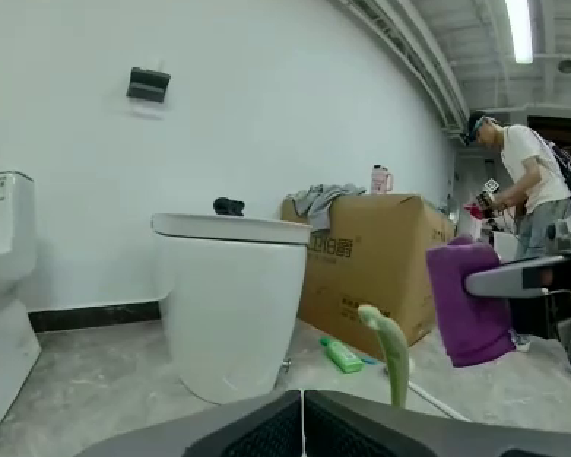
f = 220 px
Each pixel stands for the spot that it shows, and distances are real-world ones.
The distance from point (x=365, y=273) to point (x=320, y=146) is 1001 millimeters.
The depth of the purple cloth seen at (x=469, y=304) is 172 millimeters.
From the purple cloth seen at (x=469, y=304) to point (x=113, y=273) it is 1159 millimeters.
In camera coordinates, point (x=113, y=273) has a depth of 833 millimeters.
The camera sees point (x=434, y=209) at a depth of 805 millimeters.
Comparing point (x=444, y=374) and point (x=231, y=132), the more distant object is point (x=231, y=132).
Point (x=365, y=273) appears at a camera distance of 841 millimeters.
